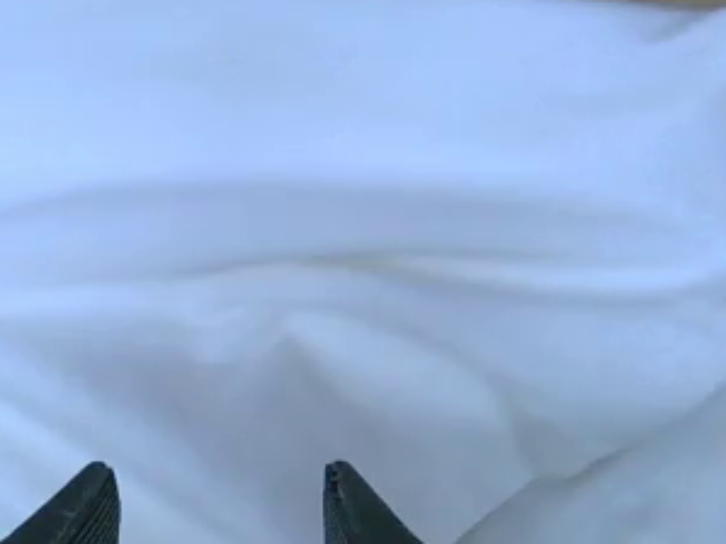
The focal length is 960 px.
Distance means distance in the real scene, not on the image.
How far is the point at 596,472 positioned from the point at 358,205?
0.08 metres

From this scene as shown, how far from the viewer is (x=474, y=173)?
0.739 ft

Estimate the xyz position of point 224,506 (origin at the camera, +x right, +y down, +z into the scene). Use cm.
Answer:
(-3.6, 6.1, 24.1)

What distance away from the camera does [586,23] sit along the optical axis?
220mm

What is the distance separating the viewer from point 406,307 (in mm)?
231

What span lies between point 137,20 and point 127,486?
0.392 feet

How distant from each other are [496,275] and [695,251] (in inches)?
1.68

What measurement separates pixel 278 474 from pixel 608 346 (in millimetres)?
85

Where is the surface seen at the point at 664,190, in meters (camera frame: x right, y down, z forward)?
(0.065, -0.017, 0.218)

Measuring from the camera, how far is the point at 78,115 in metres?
0.24

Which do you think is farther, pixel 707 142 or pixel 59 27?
pixel 59 27

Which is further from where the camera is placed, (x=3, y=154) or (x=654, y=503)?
(x=3, y=154)

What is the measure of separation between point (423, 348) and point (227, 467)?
5.9 centimetres

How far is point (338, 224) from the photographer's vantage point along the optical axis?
231 mm

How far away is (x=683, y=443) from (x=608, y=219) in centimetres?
5.3

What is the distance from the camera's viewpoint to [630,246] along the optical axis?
220mm

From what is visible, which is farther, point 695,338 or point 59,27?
point 59,27

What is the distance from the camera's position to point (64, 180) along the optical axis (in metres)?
0.24

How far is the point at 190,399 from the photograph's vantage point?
0.789ft

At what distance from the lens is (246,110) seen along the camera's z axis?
234 millimetres

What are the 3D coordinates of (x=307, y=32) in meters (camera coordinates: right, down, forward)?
(-0.014, -0.056, 0.231)
